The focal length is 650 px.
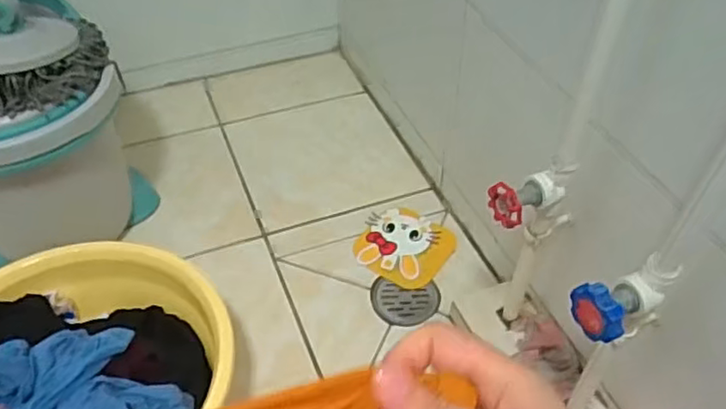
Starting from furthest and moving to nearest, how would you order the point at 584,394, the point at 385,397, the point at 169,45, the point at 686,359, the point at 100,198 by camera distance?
the point at 169,45 → the point at 100,198 → the point at 584,394 → the point at 686,359 → the point at 385,397

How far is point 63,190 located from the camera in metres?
1.010

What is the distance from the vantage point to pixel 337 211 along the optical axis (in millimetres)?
1113

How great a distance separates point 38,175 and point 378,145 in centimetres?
58.3

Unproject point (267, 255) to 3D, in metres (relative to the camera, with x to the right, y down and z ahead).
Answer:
(-0.149, 0.080, 1.009)

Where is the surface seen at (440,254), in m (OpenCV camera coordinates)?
(0.126, 0.081, 1.047)

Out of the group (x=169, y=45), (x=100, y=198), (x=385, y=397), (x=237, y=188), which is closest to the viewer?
(x=385, y=397)

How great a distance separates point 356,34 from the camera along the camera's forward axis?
1359mm

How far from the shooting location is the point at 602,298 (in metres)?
0.557

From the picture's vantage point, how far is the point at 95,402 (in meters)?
0.701

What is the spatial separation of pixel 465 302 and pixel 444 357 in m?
0.703

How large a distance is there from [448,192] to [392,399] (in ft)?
2.824

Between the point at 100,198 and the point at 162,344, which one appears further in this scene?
the point at 100,198

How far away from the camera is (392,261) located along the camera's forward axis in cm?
102.7

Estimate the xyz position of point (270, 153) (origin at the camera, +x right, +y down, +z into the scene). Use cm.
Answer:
(-17.5, -9.7, 122.6)

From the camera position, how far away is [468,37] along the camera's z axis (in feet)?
2.978

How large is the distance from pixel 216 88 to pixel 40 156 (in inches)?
21.89

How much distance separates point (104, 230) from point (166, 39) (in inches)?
17.60

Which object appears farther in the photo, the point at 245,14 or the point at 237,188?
the point at 245,14

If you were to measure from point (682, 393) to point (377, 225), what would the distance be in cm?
53.4

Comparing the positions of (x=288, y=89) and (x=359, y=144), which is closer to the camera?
(x=359, y=144)

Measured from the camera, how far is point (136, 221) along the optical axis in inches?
42.45

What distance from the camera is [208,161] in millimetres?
1203
